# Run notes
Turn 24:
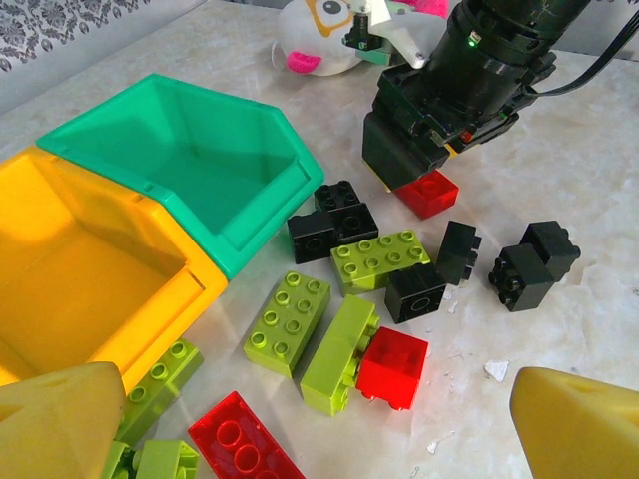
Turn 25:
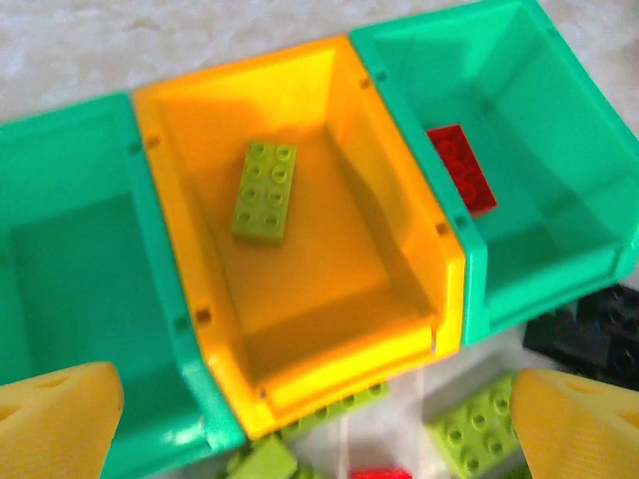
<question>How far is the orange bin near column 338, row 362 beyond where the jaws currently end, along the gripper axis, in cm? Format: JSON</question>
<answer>{"estimate_cm": 7.9}</answer>
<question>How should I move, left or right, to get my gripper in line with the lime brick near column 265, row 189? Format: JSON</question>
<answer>{"estimate": "left"}</answer>
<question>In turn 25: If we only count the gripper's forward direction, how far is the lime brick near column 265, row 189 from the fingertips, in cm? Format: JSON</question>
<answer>{"estimate_cm": 16.5}</answer>
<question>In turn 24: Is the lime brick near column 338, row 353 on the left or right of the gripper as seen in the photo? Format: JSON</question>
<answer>{"estimate": "right"}</answer>
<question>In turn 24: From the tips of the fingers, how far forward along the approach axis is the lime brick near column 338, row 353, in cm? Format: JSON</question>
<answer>{"estimate_cm": 10.1}</answer>
